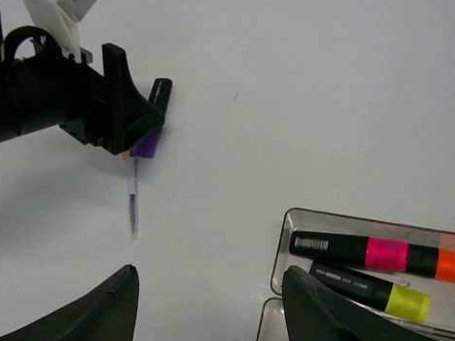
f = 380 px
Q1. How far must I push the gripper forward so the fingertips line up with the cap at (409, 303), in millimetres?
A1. 75 mm

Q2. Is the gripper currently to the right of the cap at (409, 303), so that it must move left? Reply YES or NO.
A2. NO

